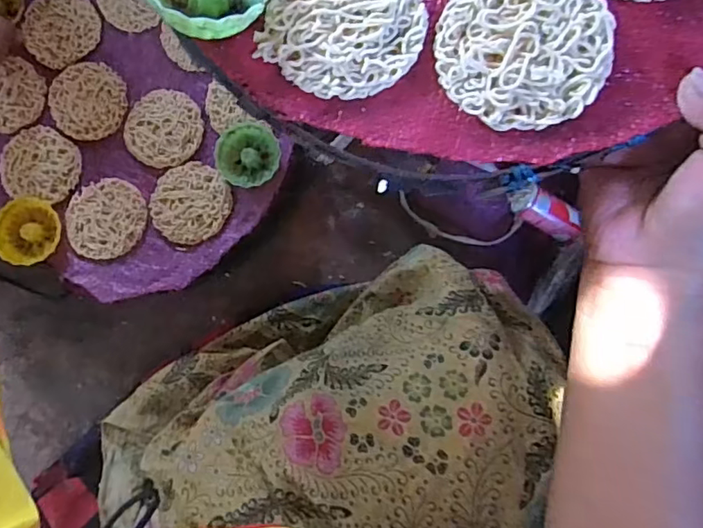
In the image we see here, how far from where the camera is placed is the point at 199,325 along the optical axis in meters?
0.556

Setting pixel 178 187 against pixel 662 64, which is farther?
pixel 178 187

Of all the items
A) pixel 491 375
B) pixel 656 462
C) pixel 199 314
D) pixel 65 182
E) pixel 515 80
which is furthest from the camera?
pixel 199 314

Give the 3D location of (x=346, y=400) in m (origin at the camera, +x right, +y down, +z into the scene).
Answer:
(-0.006, 0.092, 0.401)

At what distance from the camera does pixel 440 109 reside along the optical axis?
0.254 meters

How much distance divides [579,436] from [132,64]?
0.488 meters

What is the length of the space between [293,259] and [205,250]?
0.316ft

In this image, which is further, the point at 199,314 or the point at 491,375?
the point at 199,314

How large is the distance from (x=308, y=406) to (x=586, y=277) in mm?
212

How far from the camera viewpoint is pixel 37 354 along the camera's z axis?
54.8 centimetres

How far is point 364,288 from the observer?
55.2cm

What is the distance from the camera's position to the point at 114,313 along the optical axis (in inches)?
21.93

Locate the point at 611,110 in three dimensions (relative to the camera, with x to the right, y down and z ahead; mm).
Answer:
(115, -70, 251)

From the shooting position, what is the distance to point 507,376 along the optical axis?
1.261 ft

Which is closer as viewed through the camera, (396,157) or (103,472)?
(396,157)

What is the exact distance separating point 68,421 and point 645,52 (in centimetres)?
57.4

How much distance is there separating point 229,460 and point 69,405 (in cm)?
23.6

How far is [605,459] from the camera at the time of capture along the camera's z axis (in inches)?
11.64

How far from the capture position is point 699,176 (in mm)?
248

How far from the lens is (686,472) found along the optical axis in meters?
0.289

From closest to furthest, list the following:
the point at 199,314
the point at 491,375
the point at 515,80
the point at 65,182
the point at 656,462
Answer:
the point at 515,80, the point at 656,462, the point at 491,375, the point at 65,182, the point at 199,314

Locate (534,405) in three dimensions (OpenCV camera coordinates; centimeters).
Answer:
(11.4, 8.7, 38.0)

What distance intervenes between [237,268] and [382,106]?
343mm
